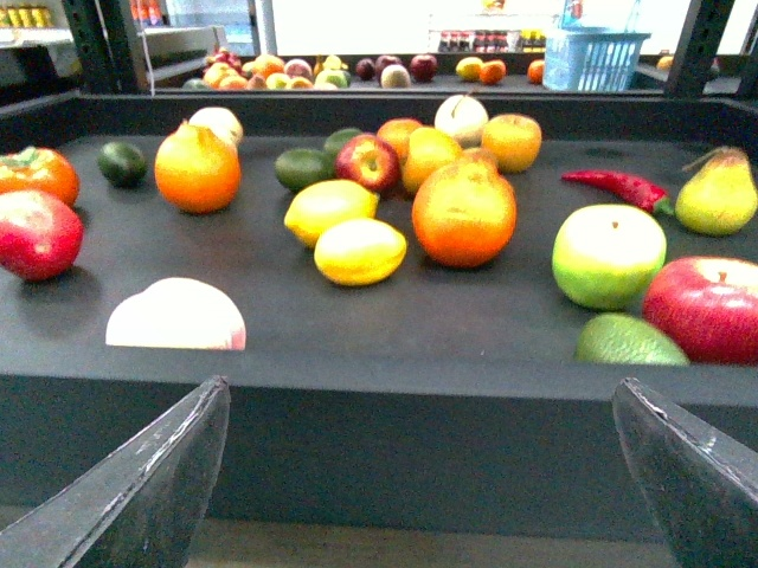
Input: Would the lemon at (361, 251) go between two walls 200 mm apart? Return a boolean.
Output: true
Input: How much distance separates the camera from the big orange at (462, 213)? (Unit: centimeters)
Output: 39.8 cm
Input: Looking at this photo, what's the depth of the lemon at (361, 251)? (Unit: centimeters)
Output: 39.5 cm
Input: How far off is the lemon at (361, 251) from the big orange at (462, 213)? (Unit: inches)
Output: 3.6 in
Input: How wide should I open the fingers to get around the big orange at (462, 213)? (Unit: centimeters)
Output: 9.6 cm
